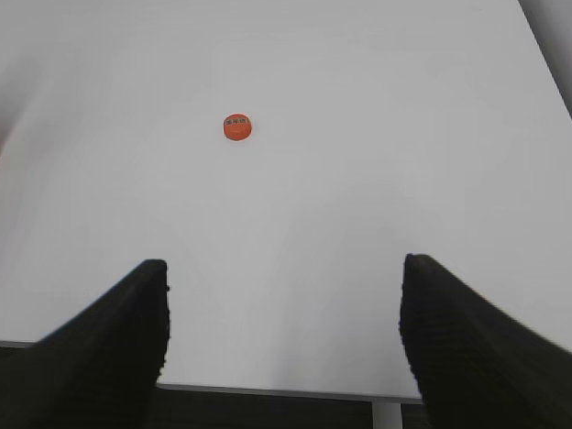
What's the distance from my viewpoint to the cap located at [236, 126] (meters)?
The depth is 0.48 meters.
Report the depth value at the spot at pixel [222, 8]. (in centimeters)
62 centimeters.
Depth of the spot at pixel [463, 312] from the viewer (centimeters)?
It's 9 centimeters away.
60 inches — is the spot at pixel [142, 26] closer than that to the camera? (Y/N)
Y.
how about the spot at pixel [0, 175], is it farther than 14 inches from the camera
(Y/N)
Y.
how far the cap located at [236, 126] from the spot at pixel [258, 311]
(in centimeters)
It comes to 20 centimeters.
